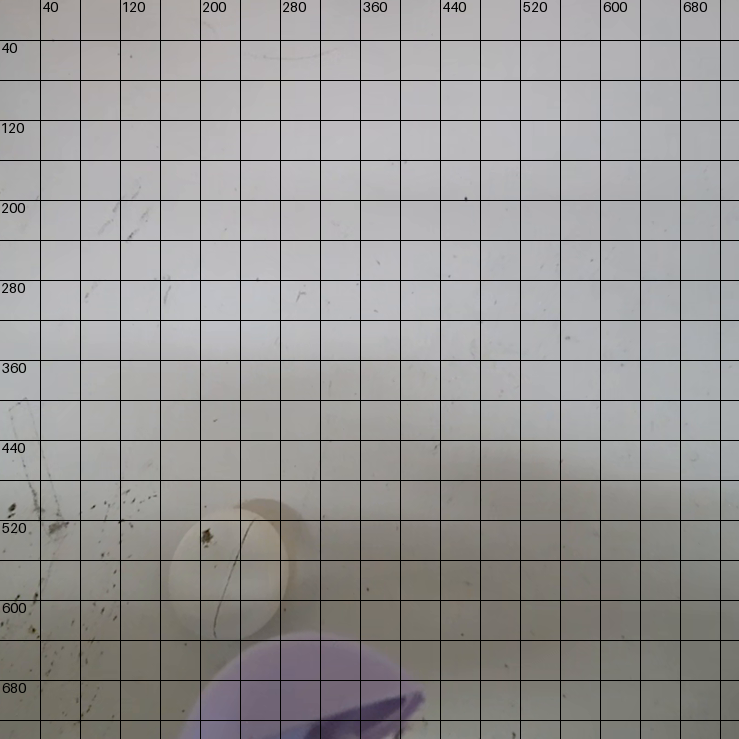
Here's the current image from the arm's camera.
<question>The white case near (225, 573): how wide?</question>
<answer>50 millimeters</answer>
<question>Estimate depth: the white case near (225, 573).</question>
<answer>242 millimeters</answer>
